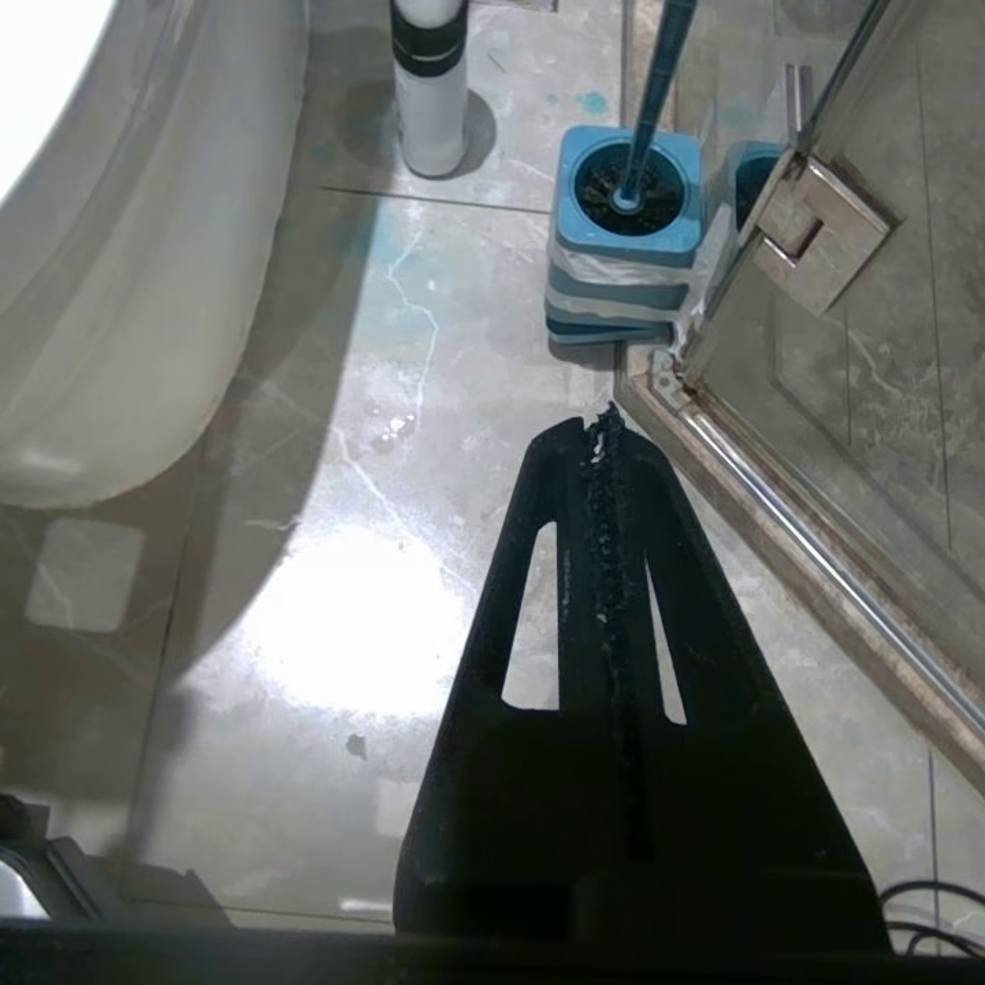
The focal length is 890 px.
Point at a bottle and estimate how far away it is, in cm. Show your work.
Location: (428, 84)
Opposite edges: (396, 89), (468, 89)
Size in the image = 468 - 396 = 72 px
Actual size ≈ 5.9 cm
Distance from the camera = focal length * actual size / size in the image = 890 * 5.9 / 72 = 72.9 cm
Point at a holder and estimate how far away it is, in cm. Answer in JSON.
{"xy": [624, 205], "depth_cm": 60.3}
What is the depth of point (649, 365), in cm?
70.1
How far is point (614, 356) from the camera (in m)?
0.751
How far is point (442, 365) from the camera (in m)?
0.745
